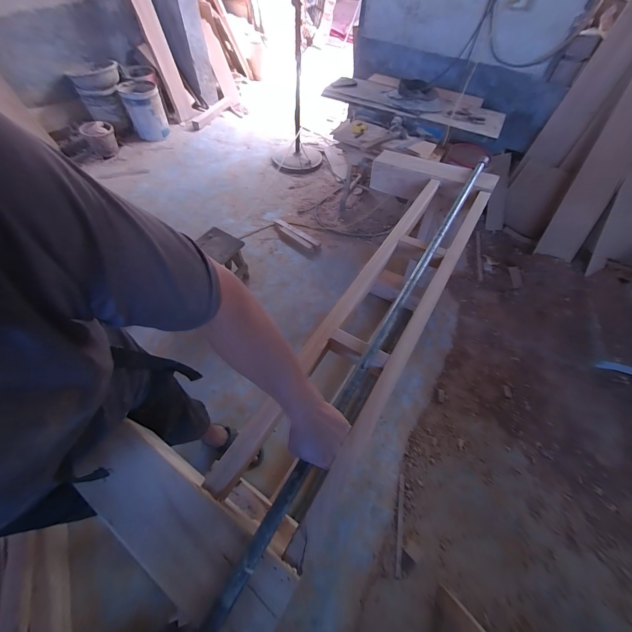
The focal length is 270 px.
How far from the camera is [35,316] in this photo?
0.527 feet

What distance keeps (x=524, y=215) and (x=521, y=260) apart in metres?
0.39

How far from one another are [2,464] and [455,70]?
2433 mm

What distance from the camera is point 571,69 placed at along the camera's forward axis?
1518 mm

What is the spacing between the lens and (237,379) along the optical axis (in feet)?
4.32

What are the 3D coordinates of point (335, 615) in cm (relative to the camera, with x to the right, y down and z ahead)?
(6.2, 93.1, 85.0)

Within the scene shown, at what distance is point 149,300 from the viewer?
222 millimetres

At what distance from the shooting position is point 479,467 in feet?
3.94

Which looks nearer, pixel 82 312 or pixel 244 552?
pixel 82 312

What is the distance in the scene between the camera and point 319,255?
1.80 metres

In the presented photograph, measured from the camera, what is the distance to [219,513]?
0.43m

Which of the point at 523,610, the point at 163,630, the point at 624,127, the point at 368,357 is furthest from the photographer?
the point at 624,127

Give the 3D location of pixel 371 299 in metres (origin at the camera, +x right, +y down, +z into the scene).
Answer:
(0.317, -0.095, 1.569)

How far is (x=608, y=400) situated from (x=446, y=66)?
2056 millimetres

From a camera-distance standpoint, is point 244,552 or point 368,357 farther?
point 368,357

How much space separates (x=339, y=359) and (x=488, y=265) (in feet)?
4.02

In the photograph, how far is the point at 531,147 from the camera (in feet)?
5.87

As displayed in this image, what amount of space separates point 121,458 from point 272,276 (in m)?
1.30

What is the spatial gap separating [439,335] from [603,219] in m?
1.29

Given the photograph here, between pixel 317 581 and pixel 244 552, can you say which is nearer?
pixel 244 552

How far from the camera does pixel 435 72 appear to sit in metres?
1.73

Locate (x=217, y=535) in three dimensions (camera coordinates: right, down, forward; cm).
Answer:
(-14.7, 32.7, 40.9)

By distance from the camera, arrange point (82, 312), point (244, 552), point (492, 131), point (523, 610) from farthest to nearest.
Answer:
point (492, 131)
point (523, 610)
point (244, 552)
point (82, 312)
